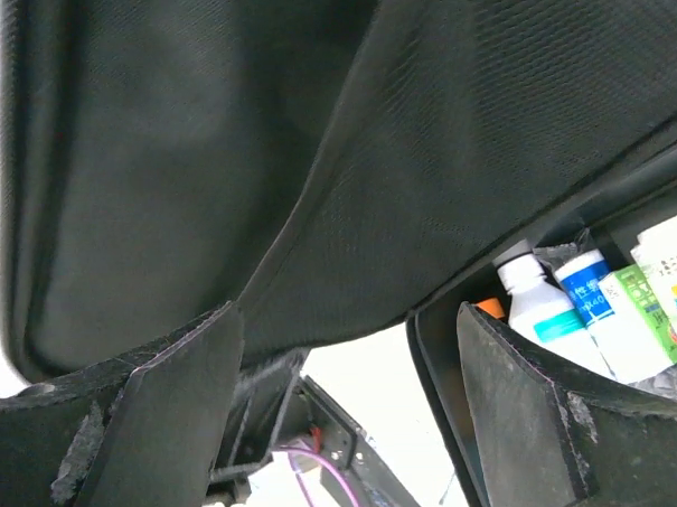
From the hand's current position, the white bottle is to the right.
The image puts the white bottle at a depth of 11.4 in.
